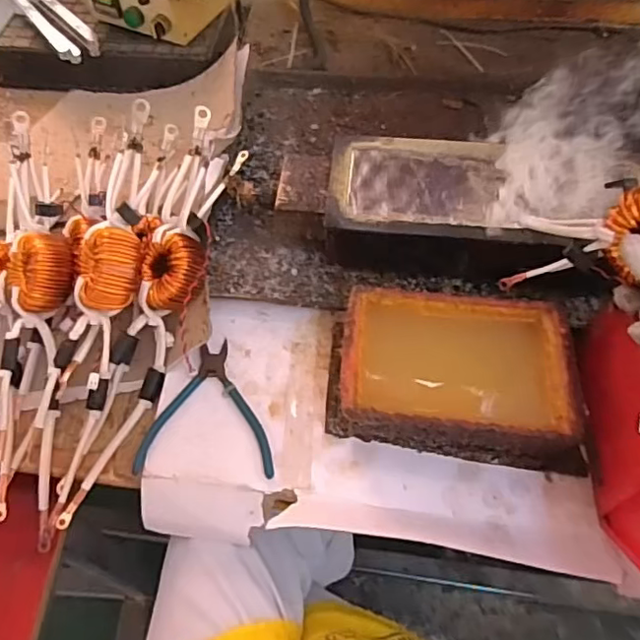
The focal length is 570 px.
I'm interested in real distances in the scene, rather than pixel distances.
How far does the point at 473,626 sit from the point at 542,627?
0.422 ft

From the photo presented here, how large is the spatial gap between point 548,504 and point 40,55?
0.86 metres

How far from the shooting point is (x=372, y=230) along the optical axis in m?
0.57

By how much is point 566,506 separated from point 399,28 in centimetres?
72.6

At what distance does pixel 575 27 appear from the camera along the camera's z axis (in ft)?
2.97

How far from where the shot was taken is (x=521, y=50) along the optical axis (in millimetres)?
872

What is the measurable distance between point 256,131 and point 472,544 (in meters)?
0.55

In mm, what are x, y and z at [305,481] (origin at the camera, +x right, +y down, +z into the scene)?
(-14, 142, 527)

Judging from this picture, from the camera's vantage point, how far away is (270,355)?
1.937 feet

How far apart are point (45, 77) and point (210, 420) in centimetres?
61.1

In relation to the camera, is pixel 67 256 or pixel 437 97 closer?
pixel 67 256

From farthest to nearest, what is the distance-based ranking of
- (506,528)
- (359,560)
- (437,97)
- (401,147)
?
(359,560) > (437,97) > (401,147) > (506,528)

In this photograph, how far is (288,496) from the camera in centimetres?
52.1

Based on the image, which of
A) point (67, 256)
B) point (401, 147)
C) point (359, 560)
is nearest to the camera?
point (67, 256)

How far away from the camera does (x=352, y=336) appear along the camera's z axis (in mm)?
531

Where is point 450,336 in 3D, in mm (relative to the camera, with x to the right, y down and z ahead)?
(123, 13, 555)

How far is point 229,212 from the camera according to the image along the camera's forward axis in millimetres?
681

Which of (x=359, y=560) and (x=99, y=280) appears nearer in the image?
(x=99, y=280)

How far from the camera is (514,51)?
872mm

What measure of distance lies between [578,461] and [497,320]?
5.47 inches

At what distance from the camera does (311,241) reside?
64.3 centimetres

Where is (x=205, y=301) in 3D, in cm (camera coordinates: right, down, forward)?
(-11.6, -2.0, 57.0)

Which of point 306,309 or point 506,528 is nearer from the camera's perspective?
point 506,528
